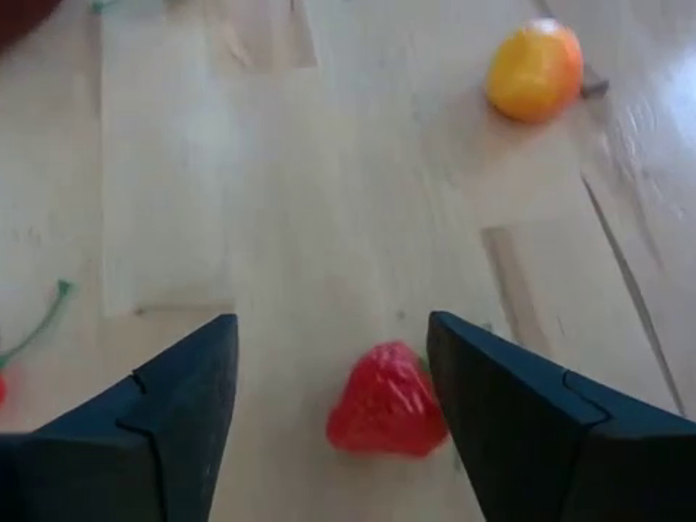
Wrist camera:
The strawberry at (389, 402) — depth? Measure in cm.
Approximately 12.4 centimetres.
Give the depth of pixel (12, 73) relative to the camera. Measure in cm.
Approximately 17.7 centimetres.
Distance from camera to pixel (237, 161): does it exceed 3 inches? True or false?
True.
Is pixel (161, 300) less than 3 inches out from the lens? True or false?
False.
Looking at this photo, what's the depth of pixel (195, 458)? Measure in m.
Approximately 0.073 metres.
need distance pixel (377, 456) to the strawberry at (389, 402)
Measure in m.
Approximately 0.027 metres.
